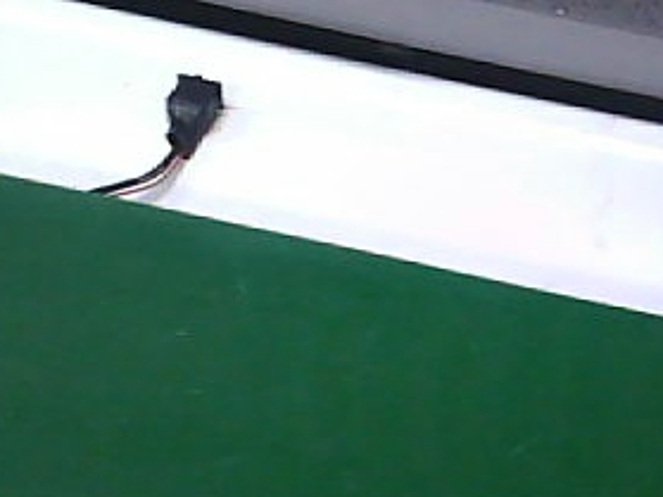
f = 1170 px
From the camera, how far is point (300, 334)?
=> The camera is 381 mm from point (300, 334).
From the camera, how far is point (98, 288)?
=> The camera is 393 mm from point (98, 288).
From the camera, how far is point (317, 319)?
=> The camera is 384 mm from point (317, 319).
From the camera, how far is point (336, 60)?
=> The camera is 577 mm from point (336, 60).
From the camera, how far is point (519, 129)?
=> The camera is 546 mm from point (519, 129).
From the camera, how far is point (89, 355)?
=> The camera is 376 mm from point (89, 355).
